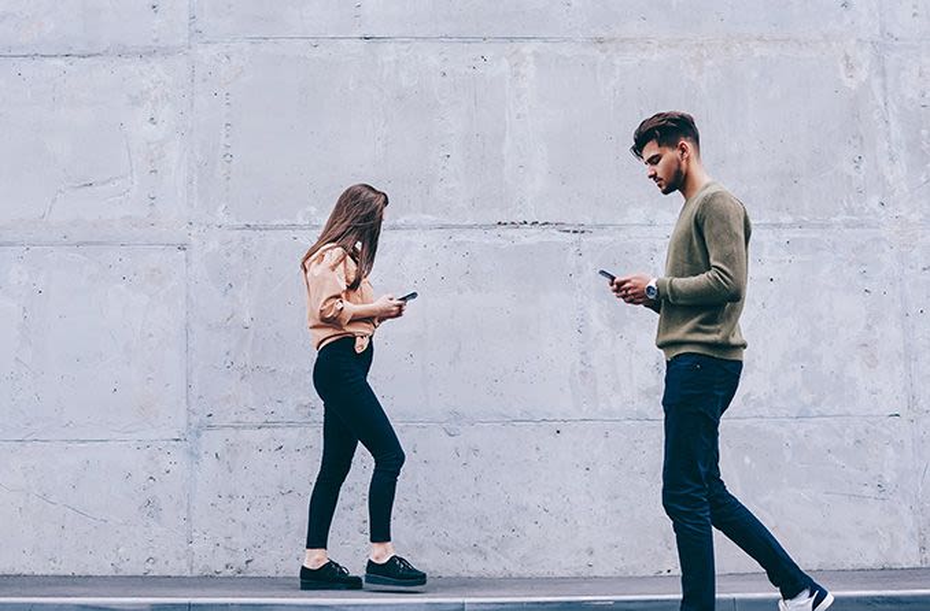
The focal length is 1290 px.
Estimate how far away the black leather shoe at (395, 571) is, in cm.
589.1
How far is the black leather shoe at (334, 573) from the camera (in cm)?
598.8
